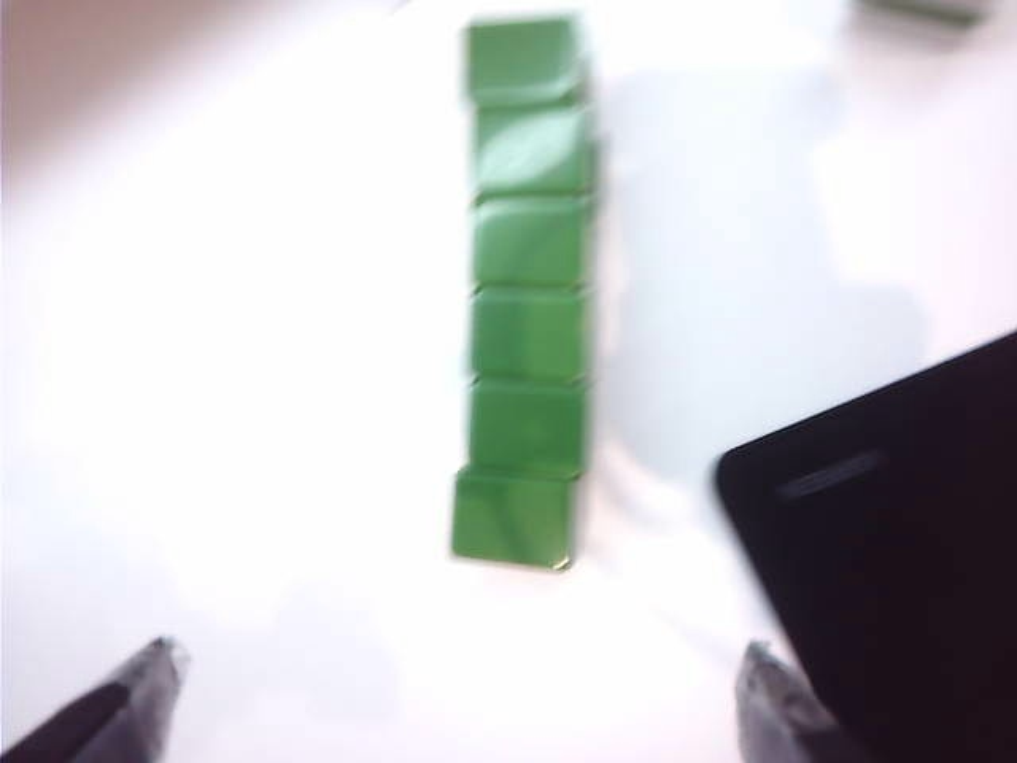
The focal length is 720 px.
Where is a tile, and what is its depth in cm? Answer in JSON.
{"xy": [510, 517], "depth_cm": 25.0}
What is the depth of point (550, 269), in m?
0.250
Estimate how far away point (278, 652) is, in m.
0.313
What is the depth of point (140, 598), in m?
0.327
